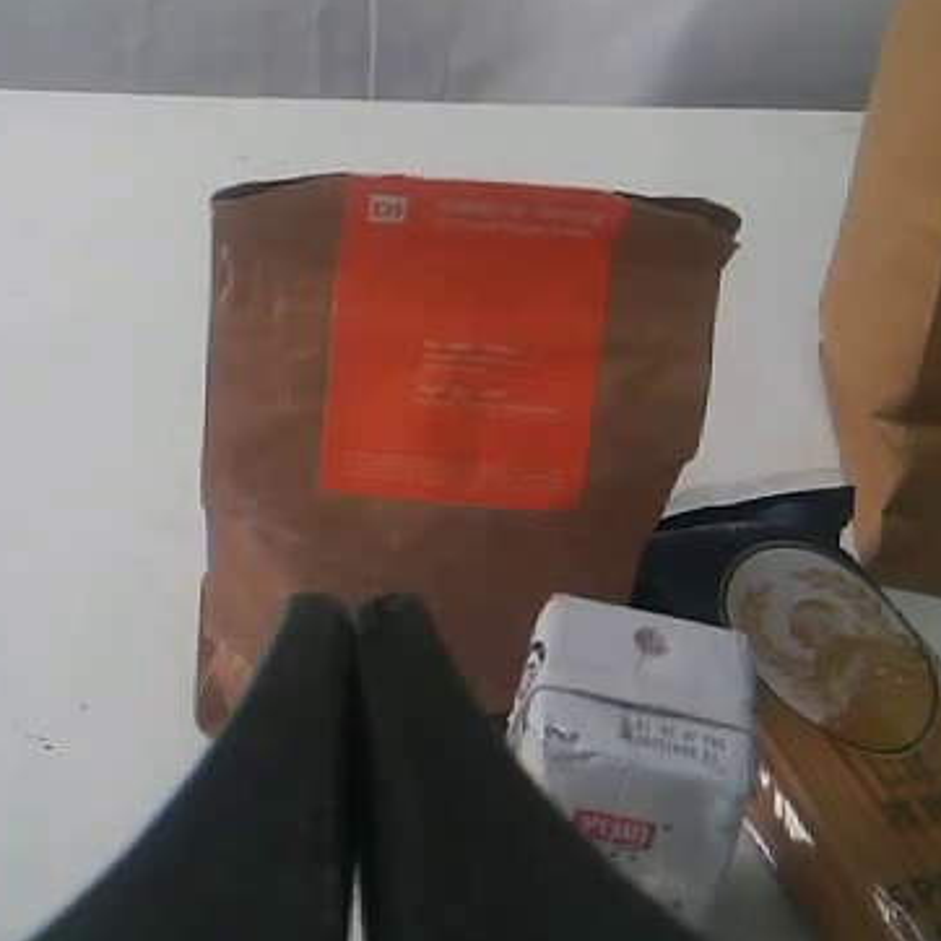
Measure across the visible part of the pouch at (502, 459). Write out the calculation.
Actual size ≈ 11.8 cm
Opposite edges: (207, 448), (679, 467)
Size in pixels = sqrt((679 - 207)^2 + (467 - 448)^2) = 472 px
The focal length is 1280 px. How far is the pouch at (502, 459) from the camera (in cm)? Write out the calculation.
Distance = focal length * actual size / size in pixels = 1280 * 11.8 / 472 = 32.0 cm
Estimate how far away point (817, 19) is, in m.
0.77
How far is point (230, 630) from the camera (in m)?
0.35
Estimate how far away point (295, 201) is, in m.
0.29
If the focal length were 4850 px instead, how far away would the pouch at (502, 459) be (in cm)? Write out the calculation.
Distance = focal length * actual size / size in pixels = 4850 * 11.8 / 472 = 121.2 cm
